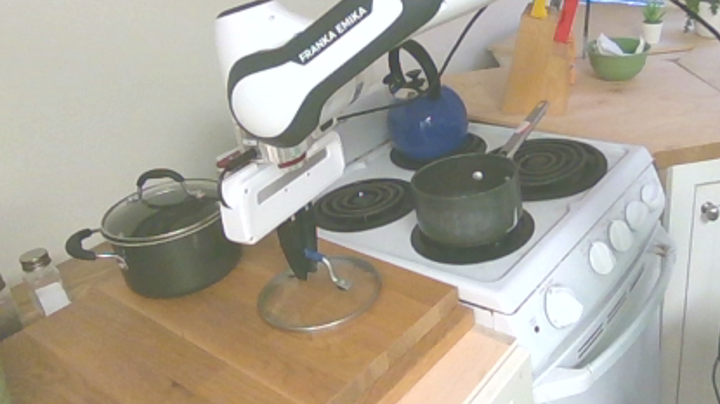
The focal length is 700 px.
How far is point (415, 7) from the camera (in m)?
0.615
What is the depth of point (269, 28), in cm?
76.0
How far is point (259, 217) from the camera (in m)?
0.795
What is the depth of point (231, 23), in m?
0.756
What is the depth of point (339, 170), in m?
0.930
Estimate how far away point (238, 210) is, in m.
0.770
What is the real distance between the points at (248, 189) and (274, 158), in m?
0.048
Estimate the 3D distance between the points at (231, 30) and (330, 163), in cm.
23.0
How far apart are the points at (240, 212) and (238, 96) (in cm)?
15.8
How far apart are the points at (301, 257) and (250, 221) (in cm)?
11.6
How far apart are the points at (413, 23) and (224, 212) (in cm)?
32.9
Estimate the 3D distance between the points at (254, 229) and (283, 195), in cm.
6.0
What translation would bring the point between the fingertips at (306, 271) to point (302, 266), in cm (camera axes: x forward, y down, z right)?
-2.0, -1.0, 0.0
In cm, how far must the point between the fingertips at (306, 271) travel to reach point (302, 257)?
3.4
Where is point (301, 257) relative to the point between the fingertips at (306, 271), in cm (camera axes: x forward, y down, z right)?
-2.8, -2.3, 0.0
